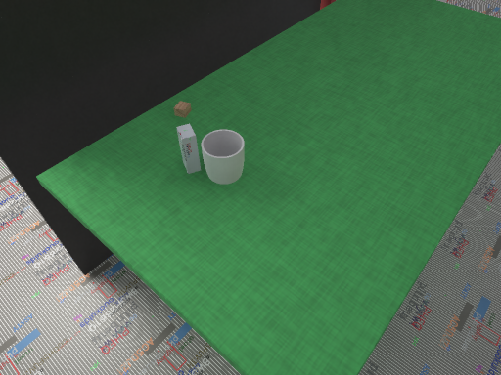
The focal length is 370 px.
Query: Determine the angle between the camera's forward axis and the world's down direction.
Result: 41°.
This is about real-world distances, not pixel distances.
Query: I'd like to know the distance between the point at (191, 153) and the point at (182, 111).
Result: 7.7 inches.
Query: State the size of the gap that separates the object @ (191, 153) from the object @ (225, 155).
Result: 0.4 inches.
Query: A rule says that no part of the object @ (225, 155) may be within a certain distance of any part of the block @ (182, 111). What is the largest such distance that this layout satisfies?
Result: 6.7 inches.
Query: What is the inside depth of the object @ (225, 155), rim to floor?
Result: 2.9 inches.
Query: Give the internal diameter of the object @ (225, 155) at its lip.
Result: 3.1 inches.
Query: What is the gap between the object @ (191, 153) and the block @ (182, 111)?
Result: 5.9 inches.
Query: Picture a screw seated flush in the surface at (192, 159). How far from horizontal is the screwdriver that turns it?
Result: 0°.
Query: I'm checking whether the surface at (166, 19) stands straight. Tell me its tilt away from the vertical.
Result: 0°.
